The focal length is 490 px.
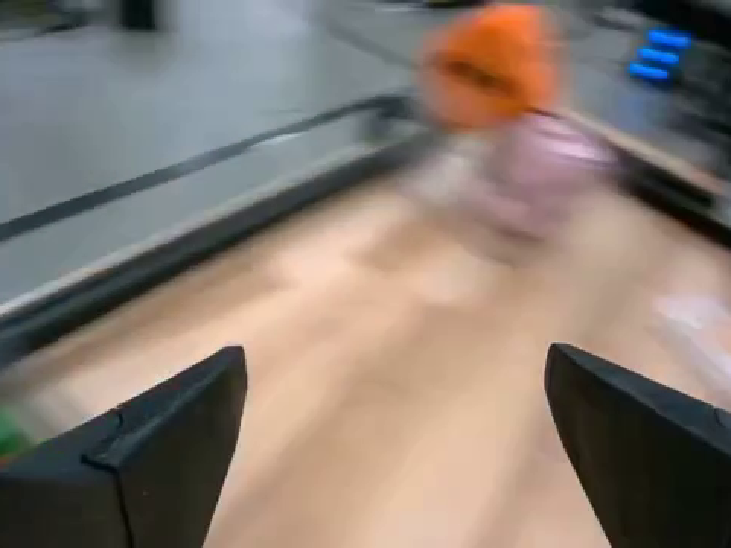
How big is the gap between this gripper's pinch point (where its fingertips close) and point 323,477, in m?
0.16

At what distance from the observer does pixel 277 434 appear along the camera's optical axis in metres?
0.26

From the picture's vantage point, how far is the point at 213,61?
8.272ft

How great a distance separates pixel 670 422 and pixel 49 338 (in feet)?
0.93

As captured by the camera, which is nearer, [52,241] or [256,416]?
[256,416]

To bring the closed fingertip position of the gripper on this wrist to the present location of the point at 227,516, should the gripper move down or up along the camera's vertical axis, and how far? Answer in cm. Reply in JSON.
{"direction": "down", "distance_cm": 9.1}

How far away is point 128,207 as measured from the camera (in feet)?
5.26

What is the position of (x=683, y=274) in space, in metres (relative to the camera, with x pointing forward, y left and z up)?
(0.459, -0.293, -0.001)

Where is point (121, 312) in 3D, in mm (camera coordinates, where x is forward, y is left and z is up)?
(287, 145, -23)

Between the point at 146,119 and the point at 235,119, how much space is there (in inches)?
14.26

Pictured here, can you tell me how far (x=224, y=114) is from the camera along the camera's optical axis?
2.17 meters

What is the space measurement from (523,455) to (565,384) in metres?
0.21

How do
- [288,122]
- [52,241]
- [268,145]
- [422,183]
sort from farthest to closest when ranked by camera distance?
[288,122], [268,145], [52,241], [422,183]

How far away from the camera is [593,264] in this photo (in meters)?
0.44

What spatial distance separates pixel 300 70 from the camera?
2672mm

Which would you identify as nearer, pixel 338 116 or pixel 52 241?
pixel 52 241

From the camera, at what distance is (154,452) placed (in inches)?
2.64

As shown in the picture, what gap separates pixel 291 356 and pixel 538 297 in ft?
0.67

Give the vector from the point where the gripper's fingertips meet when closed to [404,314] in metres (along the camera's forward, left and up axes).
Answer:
(0.231, -0.019, -0.007)

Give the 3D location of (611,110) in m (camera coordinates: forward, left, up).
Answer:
(3.119, -1.539, 1.026)

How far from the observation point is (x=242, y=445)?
248 mm

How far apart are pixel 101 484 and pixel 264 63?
2.87 metres

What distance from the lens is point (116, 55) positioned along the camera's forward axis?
233.2 cm

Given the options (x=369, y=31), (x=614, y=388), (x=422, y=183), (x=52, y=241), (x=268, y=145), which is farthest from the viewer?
(x=369, y=31)

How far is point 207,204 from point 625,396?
1.75m

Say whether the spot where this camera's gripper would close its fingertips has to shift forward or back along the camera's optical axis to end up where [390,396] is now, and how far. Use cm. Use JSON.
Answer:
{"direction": "forward", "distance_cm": 18.0}

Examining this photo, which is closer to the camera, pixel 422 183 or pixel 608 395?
pixel 608 395
